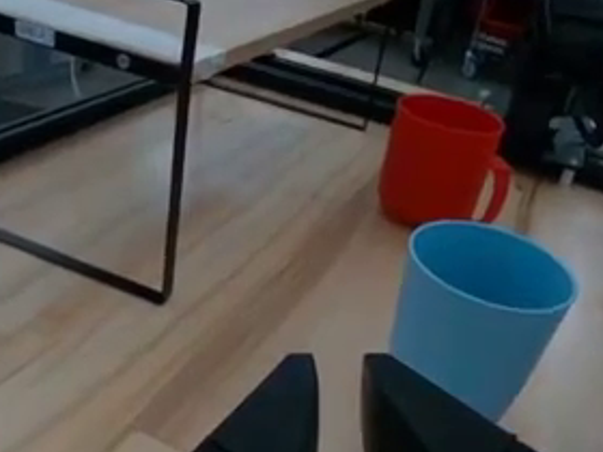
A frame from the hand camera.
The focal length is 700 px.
(1) Estimate the distance between the camera and the blue cup. [centimetres]
Solution: 29.1 centimeters
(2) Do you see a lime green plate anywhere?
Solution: no
(3) Which lies at the greater depth: the surface at (x=457, y=207) or the surface at (x=278, y=304)?
Solution: the surface at (x=457, y=207)
(4) Estimate the true distance between the surface at (x=123, y=89) and the surface at (x=156, y=321). [centimetres]
Solution: 36.6 centimeters
